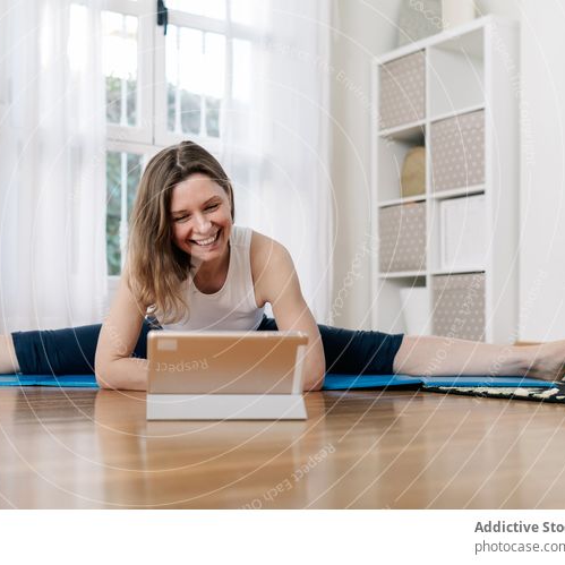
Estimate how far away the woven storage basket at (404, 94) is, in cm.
347.7
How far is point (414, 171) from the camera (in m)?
3.449
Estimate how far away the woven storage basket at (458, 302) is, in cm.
315.0
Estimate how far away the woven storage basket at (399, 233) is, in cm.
345.3
